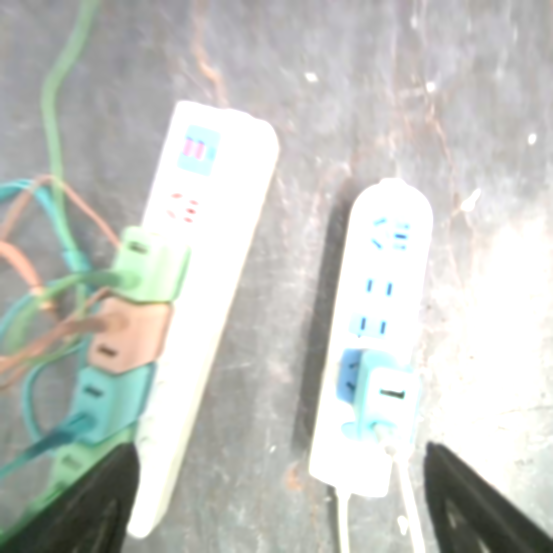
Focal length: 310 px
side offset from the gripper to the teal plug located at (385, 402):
5.4 cm to the right
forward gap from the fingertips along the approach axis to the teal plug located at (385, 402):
5.2 cm
